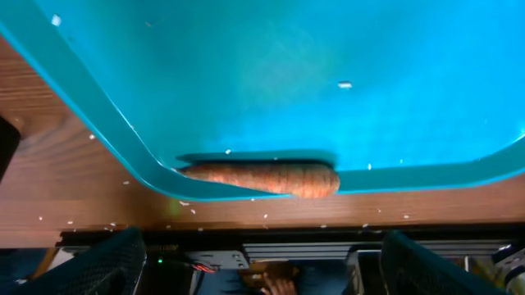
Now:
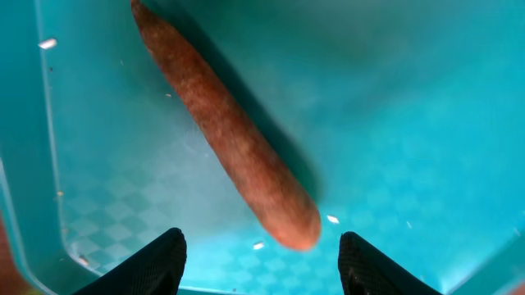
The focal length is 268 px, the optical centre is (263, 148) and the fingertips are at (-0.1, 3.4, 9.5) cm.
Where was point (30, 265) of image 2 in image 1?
[141, 176]
